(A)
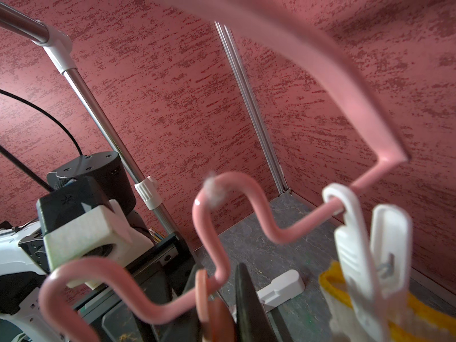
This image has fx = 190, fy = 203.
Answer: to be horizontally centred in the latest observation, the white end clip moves right.
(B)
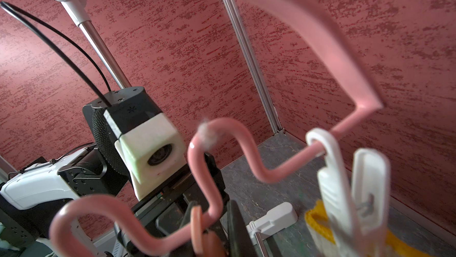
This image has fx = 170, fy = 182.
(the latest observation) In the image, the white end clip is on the right.
